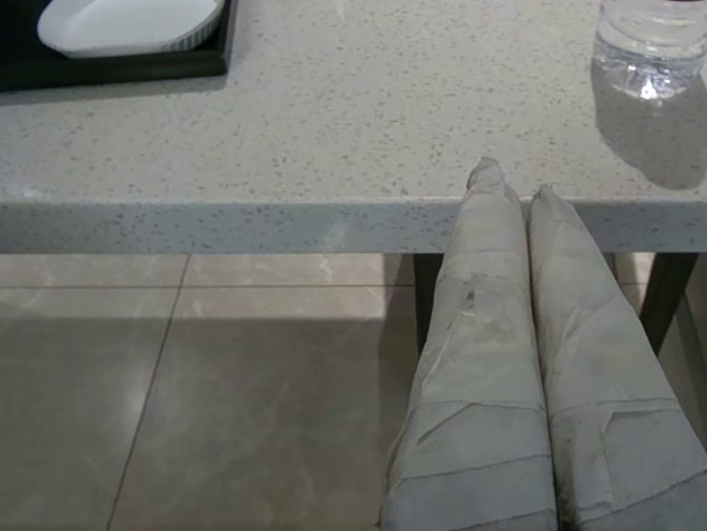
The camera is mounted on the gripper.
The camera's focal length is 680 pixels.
At what distance from the camera does the white coaster near x=131, y=4 appear in mm? Answer in a sentence.
=> Measured from the camera, the white coaster near x=131, y=4 is 385 mm away.
what's the real distance the white coaster near x=131, y=4 to the surface at x=200, y=271
I need it in mm. Answer in a sentence.
=> The vector from the white coaster near x=131, y=4 to the surface at x=200, y=271 has a length of 1066 mm.
What's the depth to the surface at x=276, y=288 in mm? Answer in a sentence.
=> The camera sees the surface at x=276, y=288 at a depth of 1378 mm.
